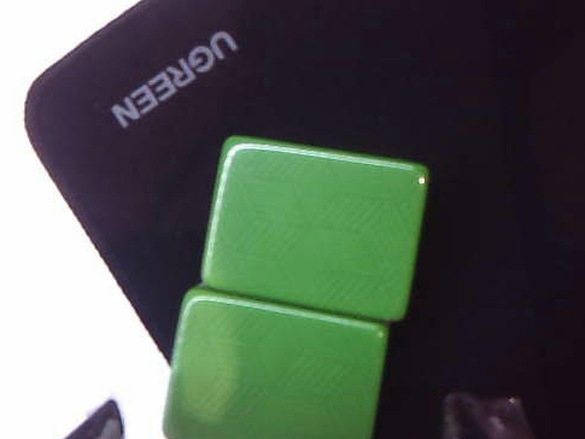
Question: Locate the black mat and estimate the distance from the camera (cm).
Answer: 518,129, 12.3 centimeters

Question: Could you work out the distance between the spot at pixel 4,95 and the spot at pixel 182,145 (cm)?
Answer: About 5.3 centimeters.

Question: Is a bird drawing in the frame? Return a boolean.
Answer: False

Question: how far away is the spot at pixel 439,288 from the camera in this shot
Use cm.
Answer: About 12.6 centimeters.

